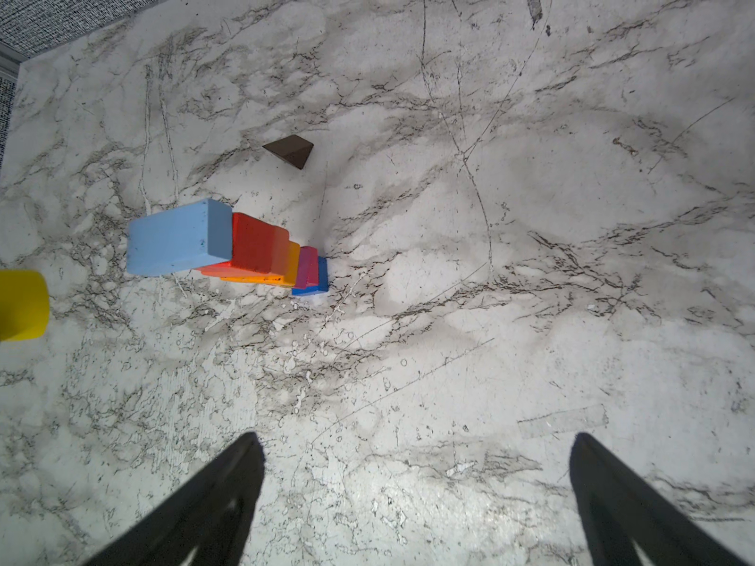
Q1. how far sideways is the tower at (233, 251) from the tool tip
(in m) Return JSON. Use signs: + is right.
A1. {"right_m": -0.101}

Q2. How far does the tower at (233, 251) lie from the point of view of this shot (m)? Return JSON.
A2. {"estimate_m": 0.177}

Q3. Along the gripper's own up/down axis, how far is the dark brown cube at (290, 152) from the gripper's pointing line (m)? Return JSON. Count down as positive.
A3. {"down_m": -0.048}

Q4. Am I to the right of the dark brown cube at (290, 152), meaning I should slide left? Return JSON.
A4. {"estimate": true}

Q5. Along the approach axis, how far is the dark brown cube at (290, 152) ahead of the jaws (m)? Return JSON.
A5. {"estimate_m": 0.254}

